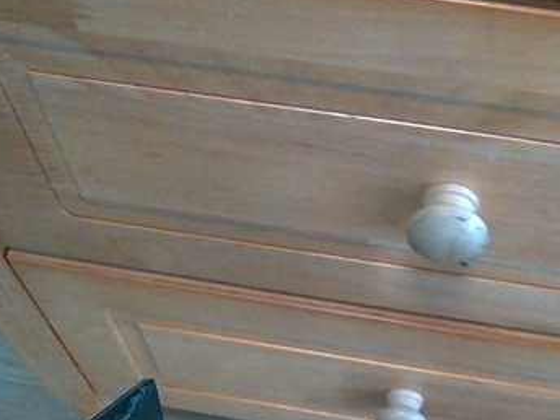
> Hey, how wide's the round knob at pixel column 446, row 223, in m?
0.024 m
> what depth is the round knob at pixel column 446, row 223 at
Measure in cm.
19.5 cm
